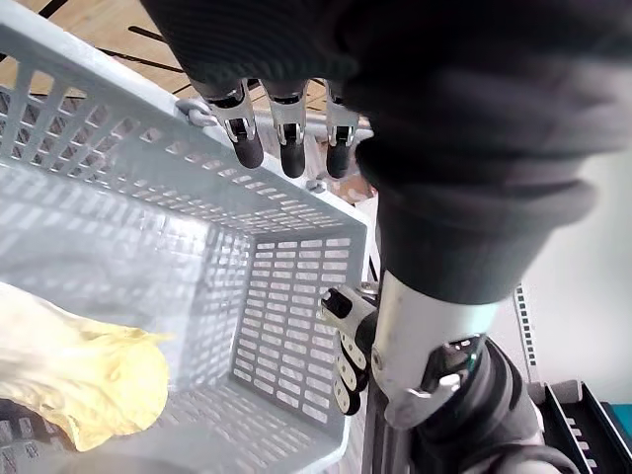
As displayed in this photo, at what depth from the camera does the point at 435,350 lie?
0.360ft

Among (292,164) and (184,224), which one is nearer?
(292,164)

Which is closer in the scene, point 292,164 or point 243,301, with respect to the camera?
point 292,164

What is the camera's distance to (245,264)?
46.5 centimetres

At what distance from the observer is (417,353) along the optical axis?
4.44 inches

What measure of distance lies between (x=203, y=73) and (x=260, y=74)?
0.73 inches

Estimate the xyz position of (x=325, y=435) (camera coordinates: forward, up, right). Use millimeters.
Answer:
(344, -218, 1)

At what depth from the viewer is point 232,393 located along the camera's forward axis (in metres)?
0.405

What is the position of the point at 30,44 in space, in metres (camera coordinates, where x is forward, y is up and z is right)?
(0.125, 0.086, -0.126)

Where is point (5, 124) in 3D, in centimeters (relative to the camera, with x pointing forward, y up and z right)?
(19.4, 8.0, -21.1)

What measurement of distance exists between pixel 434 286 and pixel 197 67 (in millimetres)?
92

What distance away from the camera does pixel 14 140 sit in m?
0.214

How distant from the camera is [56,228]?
0.915 ft

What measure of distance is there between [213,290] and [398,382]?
1.154 ft

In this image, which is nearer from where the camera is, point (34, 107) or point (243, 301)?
point (34, 107)

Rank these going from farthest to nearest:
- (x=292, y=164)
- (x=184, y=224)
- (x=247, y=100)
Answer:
(x=184, y=224) → (x=292, y=164) → (x=247, y=100)

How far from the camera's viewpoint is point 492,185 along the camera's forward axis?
0.062 m

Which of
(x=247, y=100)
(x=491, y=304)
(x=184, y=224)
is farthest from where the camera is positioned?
(x=184, y=224)

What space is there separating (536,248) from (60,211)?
36.6 centimetres

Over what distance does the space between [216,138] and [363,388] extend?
0.609ft

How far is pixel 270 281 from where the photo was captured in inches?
17.55

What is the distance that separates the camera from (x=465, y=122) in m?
0.053

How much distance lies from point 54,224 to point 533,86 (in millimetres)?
366
